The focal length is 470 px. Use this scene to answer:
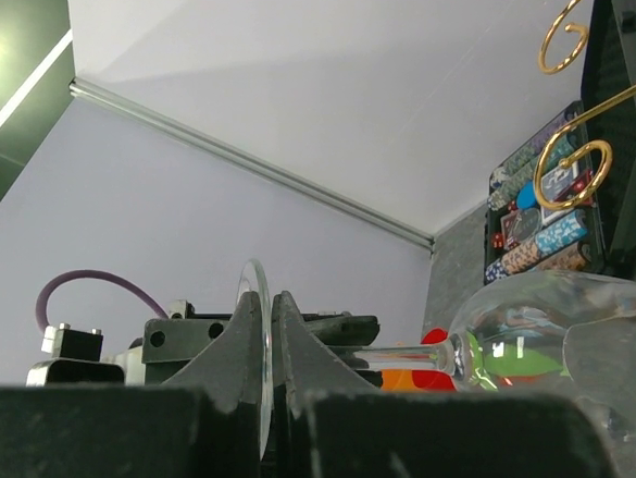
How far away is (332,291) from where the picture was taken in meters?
1.096

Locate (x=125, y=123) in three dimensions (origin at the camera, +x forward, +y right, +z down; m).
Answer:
(1.077, -0.457, -0.273)

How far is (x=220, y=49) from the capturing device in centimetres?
89.6

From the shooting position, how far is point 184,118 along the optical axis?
1.084m

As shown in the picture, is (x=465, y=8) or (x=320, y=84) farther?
(x=320, y=84)

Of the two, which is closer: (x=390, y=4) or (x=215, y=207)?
(x=390, y=4)

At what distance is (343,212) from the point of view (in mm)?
1190

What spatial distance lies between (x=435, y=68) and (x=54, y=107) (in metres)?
1.707

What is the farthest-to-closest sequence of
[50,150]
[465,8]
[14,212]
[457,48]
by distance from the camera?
[50,150]
[14,212]
[457,48]
[465,8]

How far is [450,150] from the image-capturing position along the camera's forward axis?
967 mm

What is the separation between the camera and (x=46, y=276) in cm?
87.6

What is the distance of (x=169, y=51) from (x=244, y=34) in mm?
182

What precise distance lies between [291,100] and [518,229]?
0.492 metres

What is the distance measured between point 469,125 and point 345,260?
0.414 m

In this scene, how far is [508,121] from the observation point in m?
0.874

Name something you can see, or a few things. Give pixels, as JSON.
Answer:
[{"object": "gold scrolls", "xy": [593, 159]}, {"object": "stem", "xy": [408, 357]}]

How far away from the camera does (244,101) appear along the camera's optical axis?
99.7 cm

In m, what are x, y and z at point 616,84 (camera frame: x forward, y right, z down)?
(0.628, 0.374, -0.194)
